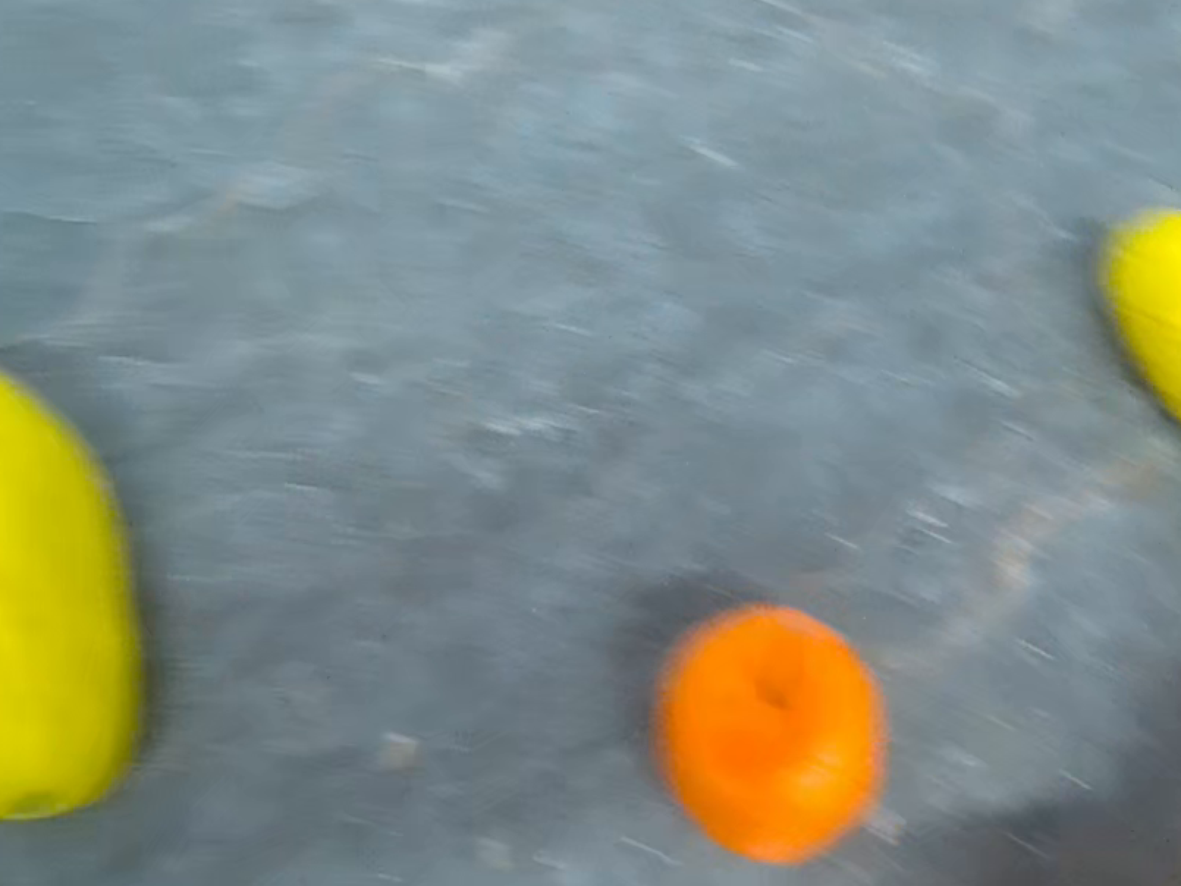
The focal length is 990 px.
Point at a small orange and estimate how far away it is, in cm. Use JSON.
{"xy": [768, 731], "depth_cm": 25.2}
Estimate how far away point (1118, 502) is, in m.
0.345
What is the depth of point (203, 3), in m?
0.415
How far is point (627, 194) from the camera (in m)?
0.388
